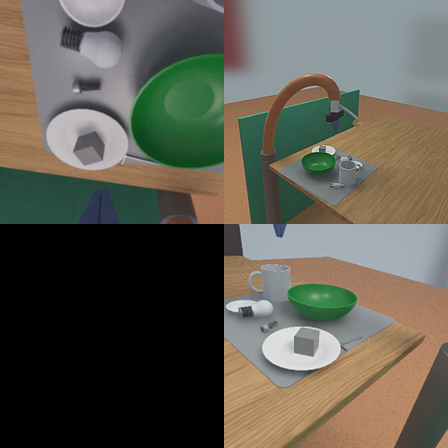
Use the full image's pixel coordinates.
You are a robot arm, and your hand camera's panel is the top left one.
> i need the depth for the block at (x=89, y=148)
12.4 inches
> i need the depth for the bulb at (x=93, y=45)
8.8 inches
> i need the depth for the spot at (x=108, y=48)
8.7 inches
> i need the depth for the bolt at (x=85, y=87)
11.1 inches
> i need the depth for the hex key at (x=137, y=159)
14.6 inches
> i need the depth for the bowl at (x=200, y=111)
11.8 inches
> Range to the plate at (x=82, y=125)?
13.2 inches
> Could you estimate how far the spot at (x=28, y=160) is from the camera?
16.1 inches
